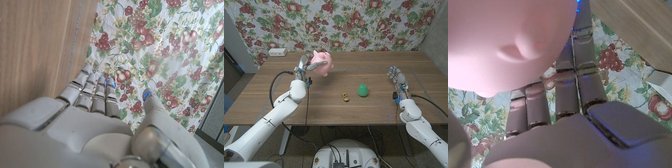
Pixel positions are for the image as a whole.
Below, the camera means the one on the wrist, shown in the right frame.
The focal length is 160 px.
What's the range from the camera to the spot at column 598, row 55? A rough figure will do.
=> Approximately 56 cm
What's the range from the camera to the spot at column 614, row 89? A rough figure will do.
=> Approximately 59 cm
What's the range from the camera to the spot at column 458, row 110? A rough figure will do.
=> Approximately 52 cm
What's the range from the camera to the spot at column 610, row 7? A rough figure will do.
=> Approximately 42 cm
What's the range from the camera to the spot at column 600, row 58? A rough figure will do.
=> Approximately 56 cm
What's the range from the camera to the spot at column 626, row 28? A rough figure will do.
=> Approximately 47 cm
